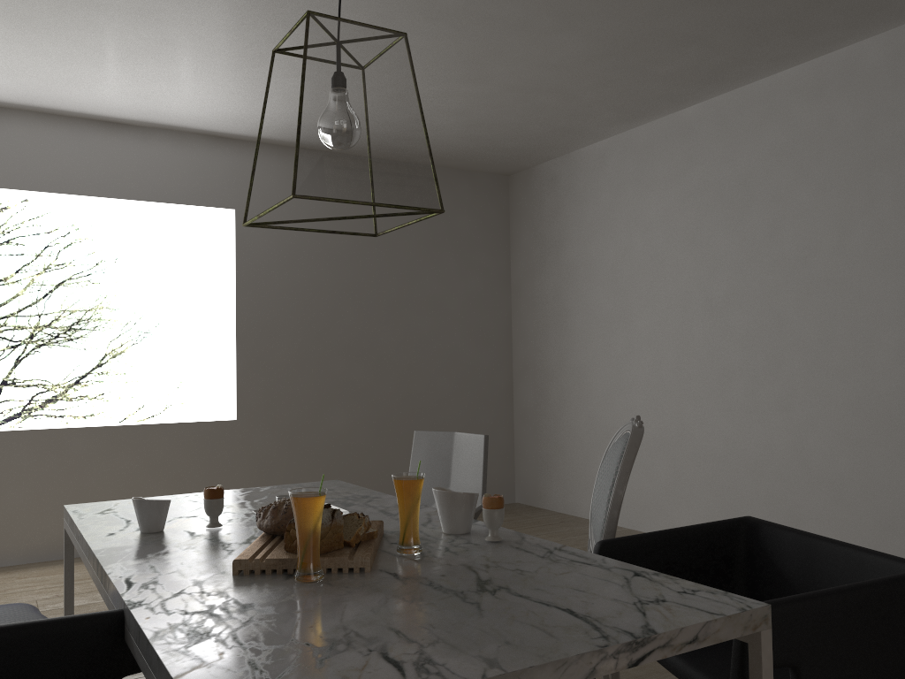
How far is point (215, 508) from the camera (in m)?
1.921
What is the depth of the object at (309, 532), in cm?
143.6
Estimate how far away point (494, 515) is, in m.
1.716
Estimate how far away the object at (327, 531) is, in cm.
155.1
